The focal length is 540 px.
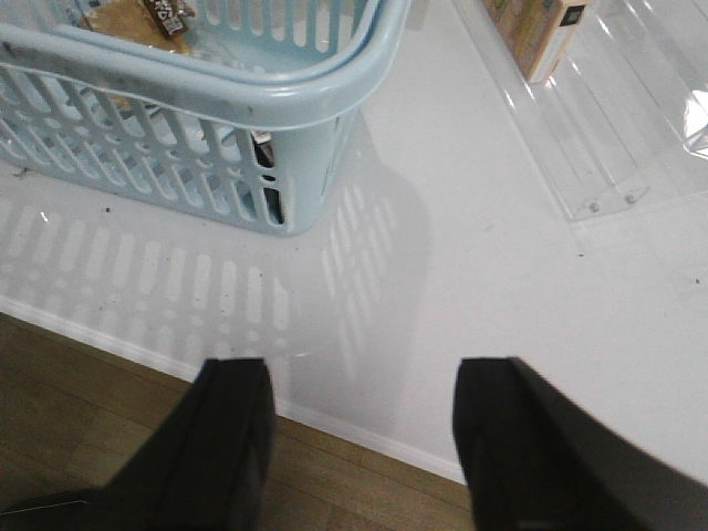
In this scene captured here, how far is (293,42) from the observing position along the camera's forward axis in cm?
45.9

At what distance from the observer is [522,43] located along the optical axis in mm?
479

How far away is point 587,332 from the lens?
0.388 metres

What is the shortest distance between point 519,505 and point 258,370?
0.175 feet

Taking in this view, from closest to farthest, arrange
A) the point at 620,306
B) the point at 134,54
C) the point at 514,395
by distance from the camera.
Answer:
the point at 514,395, the point at 134,54, the point at 620,306

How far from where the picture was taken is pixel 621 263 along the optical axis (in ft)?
1.364

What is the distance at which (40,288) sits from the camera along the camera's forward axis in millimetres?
379

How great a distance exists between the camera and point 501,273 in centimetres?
40.6

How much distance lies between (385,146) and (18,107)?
0.260 metres

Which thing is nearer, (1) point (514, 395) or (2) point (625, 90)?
(1) point (514, 395)

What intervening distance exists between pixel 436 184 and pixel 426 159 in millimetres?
25

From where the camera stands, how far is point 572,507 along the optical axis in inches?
3.00

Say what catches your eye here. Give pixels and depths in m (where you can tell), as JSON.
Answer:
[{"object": "clear tray", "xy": [608, 123]}, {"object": "basket", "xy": [222, 100], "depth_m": 0.228}]

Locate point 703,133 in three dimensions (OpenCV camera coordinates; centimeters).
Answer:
(30.9, -10.4, 48.1)

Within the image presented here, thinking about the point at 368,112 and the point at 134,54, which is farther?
the point at 368,112

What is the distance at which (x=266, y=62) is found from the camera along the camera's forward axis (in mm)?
478

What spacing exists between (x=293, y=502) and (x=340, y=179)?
0.720 m

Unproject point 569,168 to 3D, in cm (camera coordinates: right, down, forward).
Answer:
(18.1, -7.0, 45.5)
